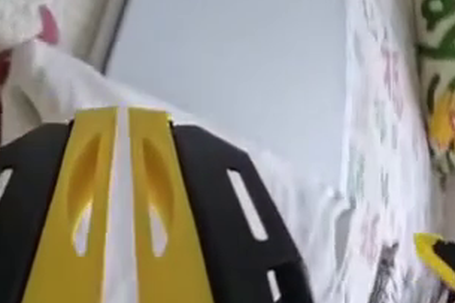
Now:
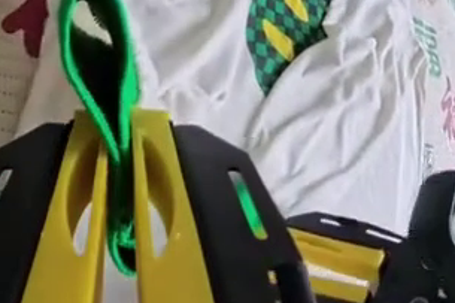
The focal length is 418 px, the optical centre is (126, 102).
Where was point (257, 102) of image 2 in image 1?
hidden
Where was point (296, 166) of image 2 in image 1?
hidden
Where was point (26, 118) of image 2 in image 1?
out of view
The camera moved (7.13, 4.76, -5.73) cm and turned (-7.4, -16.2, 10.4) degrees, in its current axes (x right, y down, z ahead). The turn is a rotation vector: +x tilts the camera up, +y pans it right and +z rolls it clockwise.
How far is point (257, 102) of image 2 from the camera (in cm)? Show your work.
Match in image 1: hidden, so can't triangulate
Depth by eye ≈ 35.9 cm
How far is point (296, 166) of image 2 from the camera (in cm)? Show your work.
Match in image 1: hidden, so can't triangulate
Depth by eye ≈ 36.9 cm
